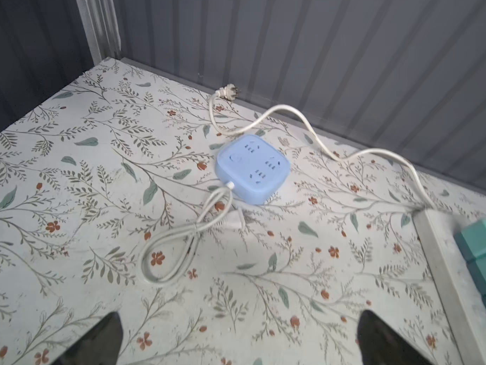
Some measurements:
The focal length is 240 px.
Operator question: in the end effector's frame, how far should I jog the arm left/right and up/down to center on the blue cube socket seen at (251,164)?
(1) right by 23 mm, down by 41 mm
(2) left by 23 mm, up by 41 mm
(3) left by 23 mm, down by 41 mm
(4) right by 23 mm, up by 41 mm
1

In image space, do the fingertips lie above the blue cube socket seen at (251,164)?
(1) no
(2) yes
1

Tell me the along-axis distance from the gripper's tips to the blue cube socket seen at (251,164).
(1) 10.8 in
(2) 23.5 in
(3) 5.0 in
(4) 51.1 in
1

